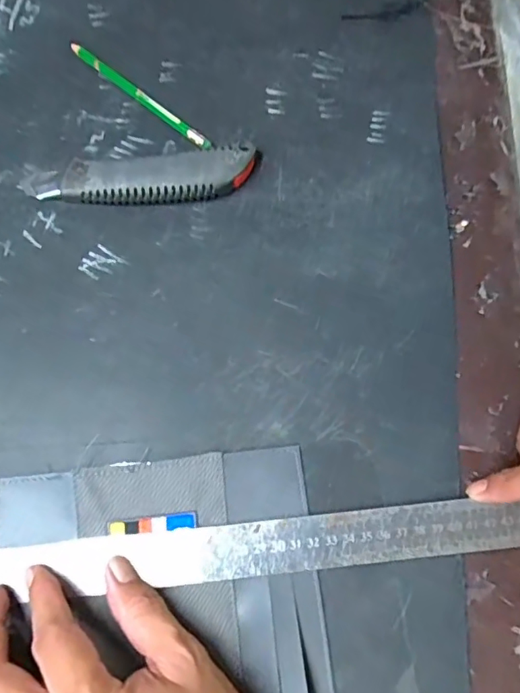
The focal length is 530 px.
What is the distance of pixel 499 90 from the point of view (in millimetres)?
393

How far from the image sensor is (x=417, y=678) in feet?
0.906

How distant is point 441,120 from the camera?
38.7 cm

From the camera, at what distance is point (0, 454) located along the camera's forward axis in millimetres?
306

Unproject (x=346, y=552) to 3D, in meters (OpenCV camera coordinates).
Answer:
(0.048, 0.113, 0.291)

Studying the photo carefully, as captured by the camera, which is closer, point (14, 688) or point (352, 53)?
point (14, 688)

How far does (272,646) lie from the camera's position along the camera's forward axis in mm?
276

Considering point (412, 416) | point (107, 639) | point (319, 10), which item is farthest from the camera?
point (319, 10)

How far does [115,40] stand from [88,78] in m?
0.042

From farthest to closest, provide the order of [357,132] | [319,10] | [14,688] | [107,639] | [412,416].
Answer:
[319,10]
[357,132]
[412,416]
[107,639]
[14,688]

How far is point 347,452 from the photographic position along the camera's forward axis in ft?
1.021

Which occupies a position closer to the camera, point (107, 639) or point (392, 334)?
point (107, 639)

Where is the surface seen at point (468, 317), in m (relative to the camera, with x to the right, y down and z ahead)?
(0.135, -0.019, 0.340)

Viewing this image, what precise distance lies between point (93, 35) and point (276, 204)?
204mm

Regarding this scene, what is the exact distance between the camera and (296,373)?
325 millimetres

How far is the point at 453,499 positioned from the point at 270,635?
0.125 metres

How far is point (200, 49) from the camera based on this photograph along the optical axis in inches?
15.86

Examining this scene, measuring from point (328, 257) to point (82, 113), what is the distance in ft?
0.688

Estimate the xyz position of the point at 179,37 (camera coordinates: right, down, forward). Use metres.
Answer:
(-0.062, -0.238, 0.405)

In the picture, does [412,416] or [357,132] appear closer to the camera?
[412,416]

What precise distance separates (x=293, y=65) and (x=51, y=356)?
0.919 ft

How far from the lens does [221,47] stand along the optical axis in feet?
1.334

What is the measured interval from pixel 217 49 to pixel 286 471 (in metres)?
0.320
